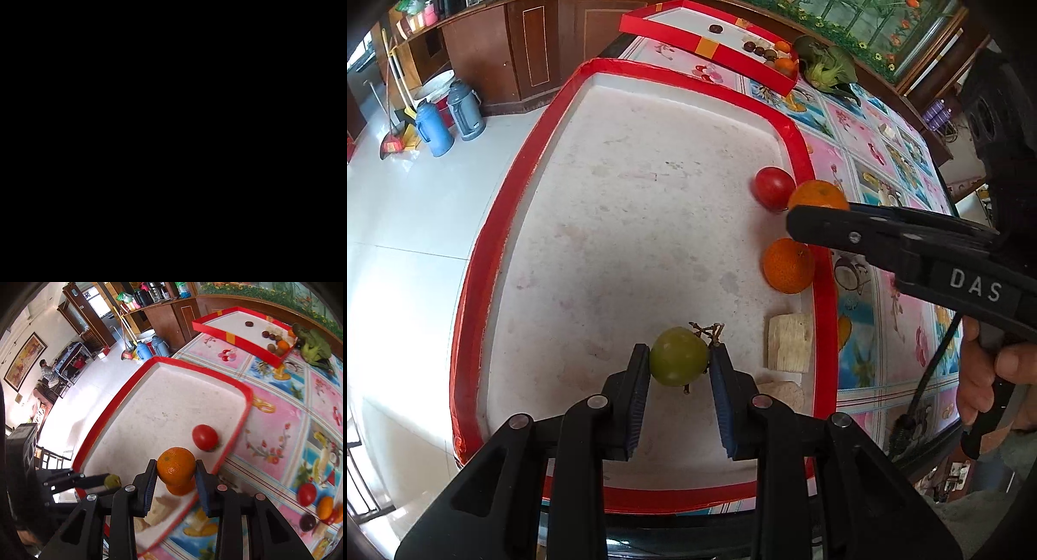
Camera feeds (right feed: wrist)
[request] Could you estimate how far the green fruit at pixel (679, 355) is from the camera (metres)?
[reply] 0.107 m.
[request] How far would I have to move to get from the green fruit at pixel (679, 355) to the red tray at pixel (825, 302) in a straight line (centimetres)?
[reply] 11.1 cm.
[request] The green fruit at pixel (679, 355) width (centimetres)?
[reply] 2.4 cm.
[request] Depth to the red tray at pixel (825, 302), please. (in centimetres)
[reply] 15.7 cm.
